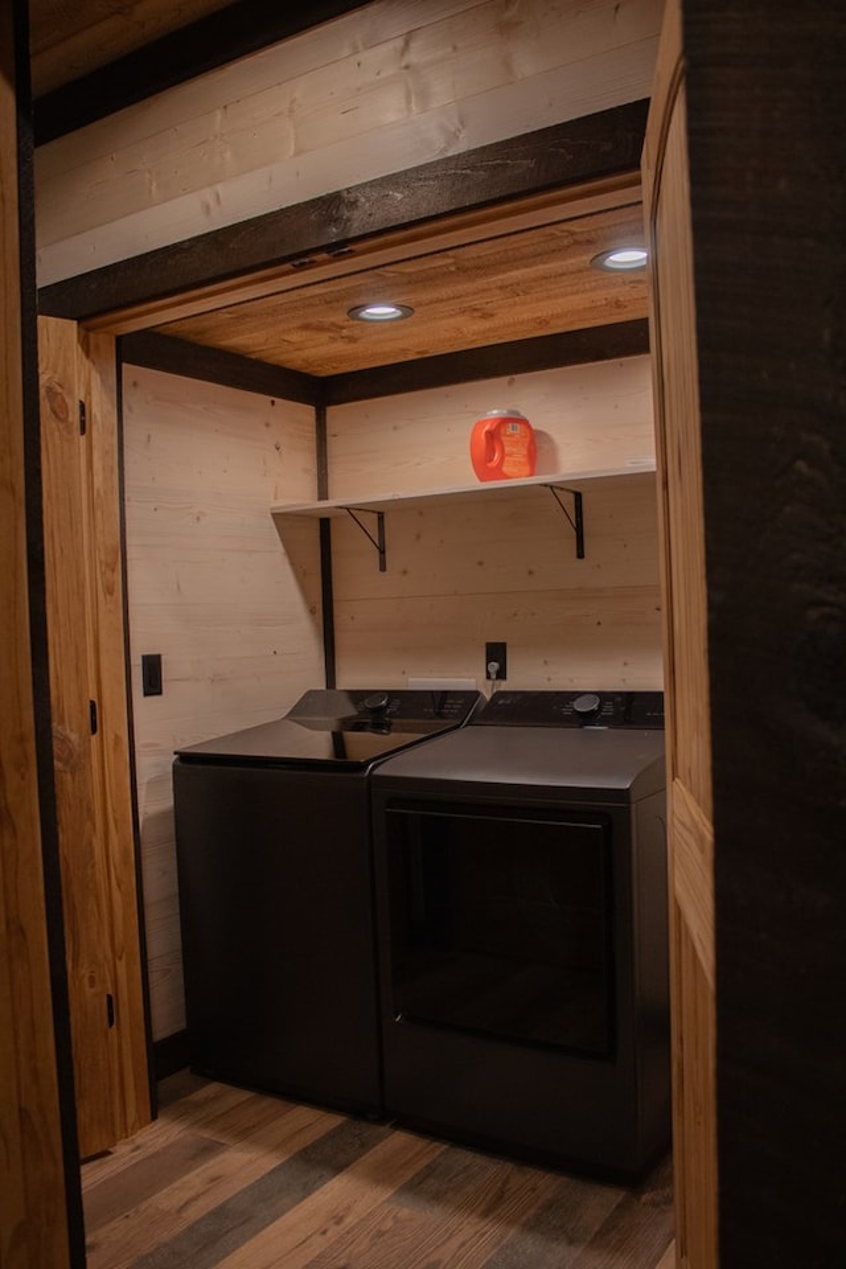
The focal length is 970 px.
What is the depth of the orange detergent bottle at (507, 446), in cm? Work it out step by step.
Edges: (503, 410), (503, 481)
Actual size ≈ 20.3 cm
Size in pixels = 481 - 410 = 71 px
Depth = focal length * actual size / size in pixels = 970 * 20.3 / 71 = 277.3 cm
